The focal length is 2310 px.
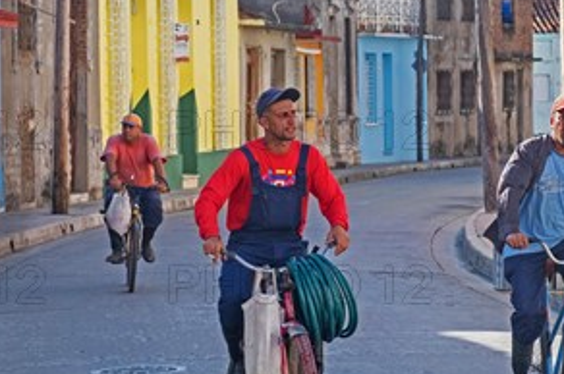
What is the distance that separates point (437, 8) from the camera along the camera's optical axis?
2780 inches

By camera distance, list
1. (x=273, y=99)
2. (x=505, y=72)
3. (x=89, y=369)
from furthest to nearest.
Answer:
(x=505, y=72)
(x=89, y=369)
(x=273, y=99)

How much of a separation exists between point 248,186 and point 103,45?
98.9ft

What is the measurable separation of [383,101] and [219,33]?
19.5 meters

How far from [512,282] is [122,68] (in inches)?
1206

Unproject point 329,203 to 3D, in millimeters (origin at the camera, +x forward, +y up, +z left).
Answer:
(10694, -76, -219)

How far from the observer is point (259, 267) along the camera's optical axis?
10.4m

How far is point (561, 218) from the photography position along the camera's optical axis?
10.9m

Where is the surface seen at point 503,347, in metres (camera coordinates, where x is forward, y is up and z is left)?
(15.03, -1.05, -1.44)

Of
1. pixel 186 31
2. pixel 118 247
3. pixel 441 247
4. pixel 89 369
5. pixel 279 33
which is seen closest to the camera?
pixel 89 369

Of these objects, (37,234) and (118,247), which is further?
(37,234)

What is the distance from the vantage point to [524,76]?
7540cm

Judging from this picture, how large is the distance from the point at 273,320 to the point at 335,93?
5086cm

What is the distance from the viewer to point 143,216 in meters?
20.2

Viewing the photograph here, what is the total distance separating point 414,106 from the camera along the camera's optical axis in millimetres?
68903

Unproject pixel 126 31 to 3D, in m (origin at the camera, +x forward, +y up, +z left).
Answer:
(41.61, 2.79, 2.79)

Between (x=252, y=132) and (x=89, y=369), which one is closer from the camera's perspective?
(x=89, y=369)

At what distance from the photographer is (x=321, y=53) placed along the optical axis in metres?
59.7

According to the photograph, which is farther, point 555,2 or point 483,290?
point 555,2

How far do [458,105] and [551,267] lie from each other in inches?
2381

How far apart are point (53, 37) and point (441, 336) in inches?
856

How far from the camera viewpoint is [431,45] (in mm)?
69818

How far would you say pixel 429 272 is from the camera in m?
22.4
